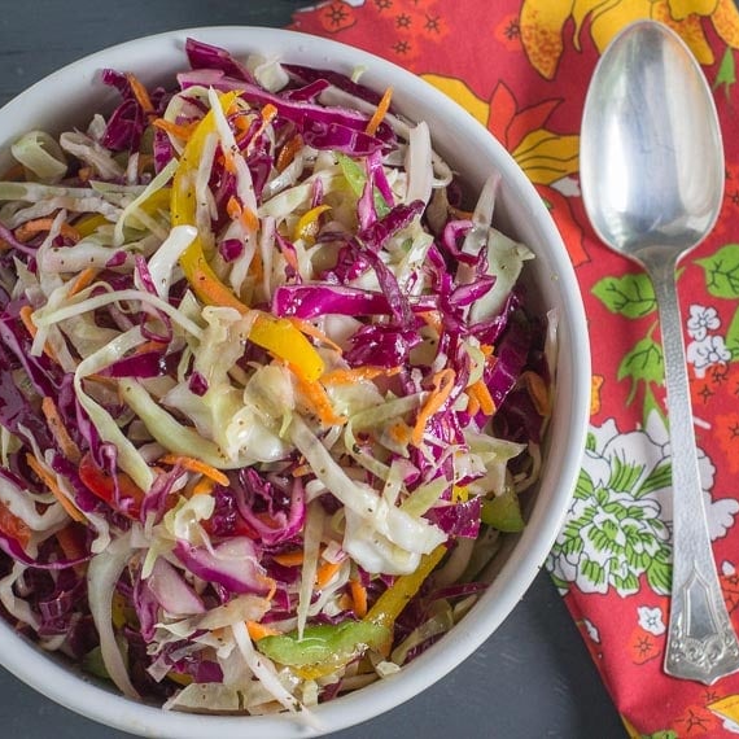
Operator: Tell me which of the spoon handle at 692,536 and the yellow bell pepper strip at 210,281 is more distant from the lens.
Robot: The farther one is the spoon handle.
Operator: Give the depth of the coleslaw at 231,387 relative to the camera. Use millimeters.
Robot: The camera is 444mm from the coleslaw at 231,387.
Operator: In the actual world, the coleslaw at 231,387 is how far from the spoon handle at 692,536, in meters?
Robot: Just about 0.186m.
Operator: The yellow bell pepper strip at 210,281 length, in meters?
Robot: That's around 0.074m.
